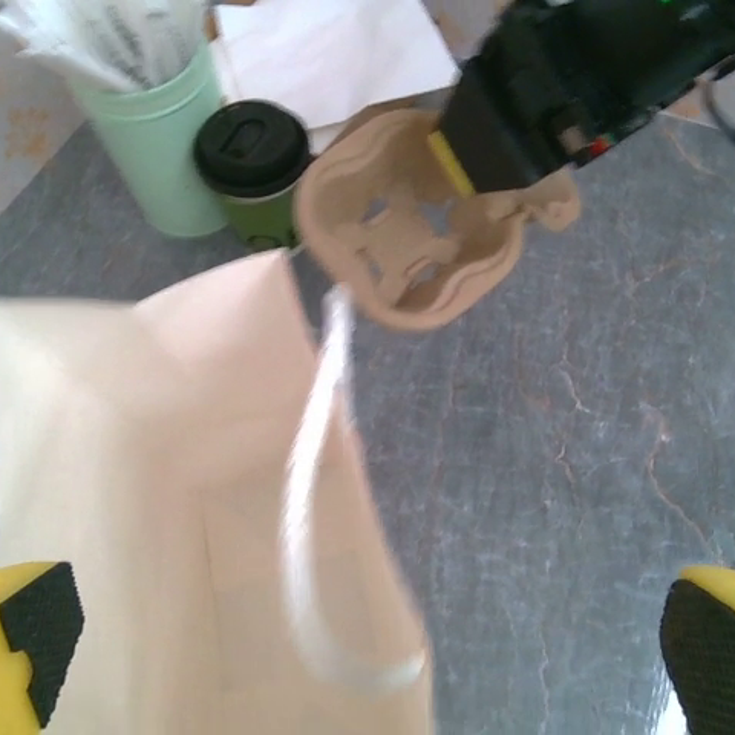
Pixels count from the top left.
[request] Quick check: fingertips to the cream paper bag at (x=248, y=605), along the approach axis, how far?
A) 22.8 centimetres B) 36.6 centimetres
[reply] A
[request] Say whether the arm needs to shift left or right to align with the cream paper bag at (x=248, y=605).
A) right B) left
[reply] B
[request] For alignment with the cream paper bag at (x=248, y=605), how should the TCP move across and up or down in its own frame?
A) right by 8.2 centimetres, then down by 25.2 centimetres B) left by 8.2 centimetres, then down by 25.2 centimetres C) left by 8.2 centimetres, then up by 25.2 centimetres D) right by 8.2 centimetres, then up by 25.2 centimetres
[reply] B
